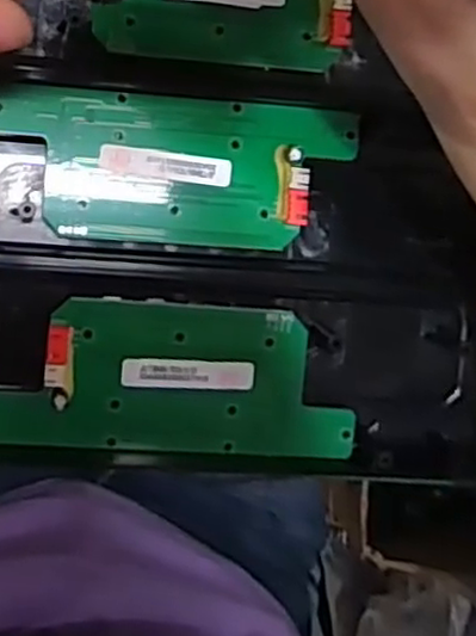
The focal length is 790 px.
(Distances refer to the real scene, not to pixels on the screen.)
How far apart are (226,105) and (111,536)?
0.815ft

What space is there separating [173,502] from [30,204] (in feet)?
0.795

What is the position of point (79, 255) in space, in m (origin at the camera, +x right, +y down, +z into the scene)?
(-0.058, -0.023, 0.287)

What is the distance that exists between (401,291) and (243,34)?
12.0 centimetres

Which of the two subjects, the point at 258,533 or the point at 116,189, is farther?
the point at 258,533

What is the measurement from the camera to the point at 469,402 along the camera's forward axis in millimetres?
337

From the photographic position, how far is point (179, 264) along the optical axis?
0.299 m

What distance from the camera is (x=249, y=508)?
50.1cm

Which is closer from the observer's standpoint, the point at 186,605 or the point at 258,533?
the point at 186,605

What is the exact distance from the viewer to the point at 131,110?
28.0 centimetres

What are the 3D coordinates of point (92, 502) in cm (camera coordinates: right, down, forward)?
(-8.0, 9.7, 44.8)

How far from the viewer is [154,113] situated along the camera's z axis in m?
0.282

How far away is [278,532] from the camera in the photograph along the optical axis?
51.9 cm

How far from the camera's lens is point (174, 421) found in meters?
0.305

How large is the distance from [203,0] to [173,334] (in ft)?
0.409

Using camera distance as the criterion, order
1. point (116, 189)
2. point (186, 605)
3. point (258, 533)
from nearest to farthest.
point (116, 189) < point (186, 605) < point (258, 533)

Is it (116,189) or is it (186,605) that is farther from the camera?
(186,605)

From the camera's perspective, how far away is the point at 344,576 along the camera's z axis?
1211 mm

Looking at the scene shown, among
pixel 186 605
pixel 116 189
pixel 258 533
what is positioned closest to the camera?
pixel 116 189

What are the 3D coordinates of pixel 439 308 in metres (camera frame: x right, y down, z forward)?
(0.078, -0.006, 0.333)

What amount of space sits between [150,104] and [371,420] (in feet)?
0.493

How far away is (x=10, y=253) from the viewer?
0.282m

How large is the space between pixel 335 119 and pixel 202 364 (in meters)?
0.105
